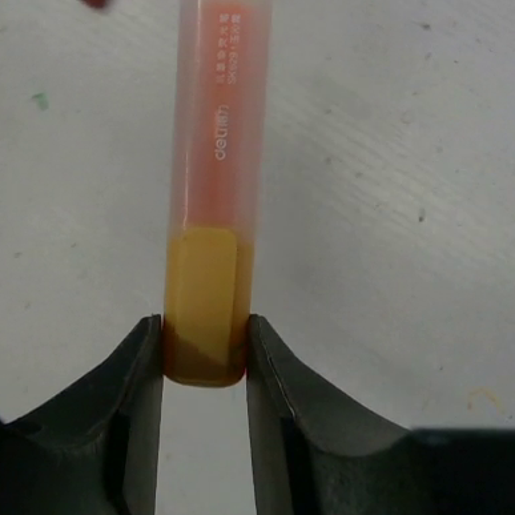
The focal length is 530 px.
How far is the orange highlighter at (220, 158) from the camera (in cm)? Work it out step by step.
True size ≈ 2.1 cm
Edges: (173, 156), (260, 161)
Apparent size = sqrt((260 - 173)^2 + (161 - 156)^2) = 87 px
Distance = focal length * true size / apparent size = 530 * 2.1 / 87 = 12.8 cm
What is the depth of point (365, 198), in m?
0.21
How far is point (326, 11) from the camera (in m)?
0.20
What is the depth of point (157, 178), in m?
0.22
